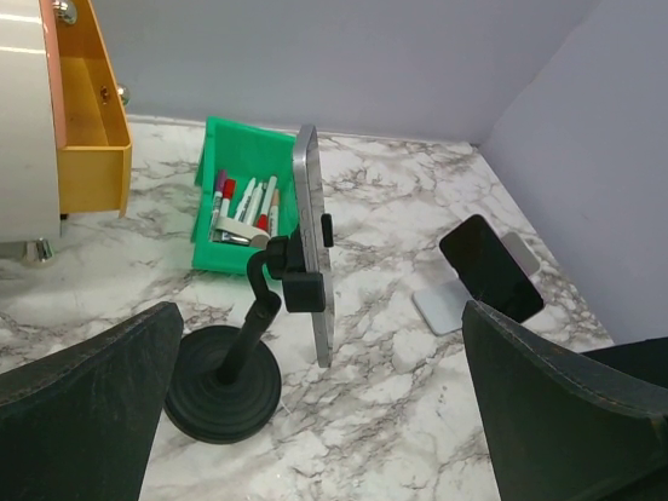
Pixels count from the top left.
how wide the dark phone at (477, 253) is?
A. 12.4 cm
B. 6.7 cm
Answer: B. 6.7 cm
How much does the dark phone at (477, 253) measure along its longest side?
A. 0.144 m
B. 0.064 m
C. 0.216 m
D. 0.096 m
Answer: A. 0.144 m
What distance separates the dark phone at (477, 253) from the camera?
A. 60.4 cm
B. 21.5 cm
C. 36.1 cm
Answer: A. 60.4 cm
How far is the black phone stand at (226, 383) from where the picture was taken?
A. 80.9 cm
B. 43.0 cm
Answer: B. 43.0 cm
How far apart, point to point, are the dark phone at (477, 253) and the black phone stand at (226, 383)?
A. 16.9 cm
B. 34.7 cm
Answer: B. 34.7 cm
